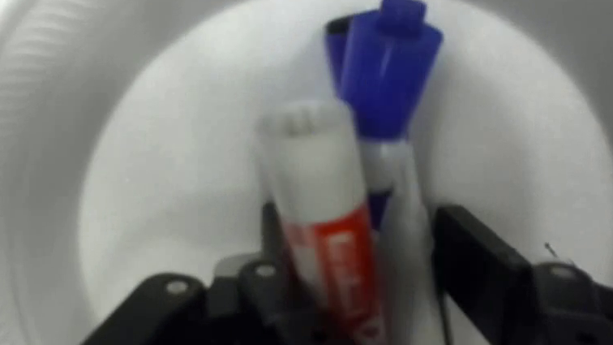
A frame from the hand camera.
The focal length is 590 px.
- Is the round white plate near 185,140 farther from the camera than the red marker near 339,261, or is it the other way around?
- The round white plate, by depth.
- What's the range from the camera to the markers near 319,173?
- The depth is 12.6 centimeters.
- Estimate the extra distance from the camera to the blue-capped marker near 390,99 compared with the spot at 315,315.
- It's 3.3 centimeters deeper.
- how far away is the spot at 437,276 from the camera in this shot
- Depth: 16.0 centimeters.
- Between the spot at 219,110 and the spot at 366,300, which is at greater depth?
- the spot at 219,110
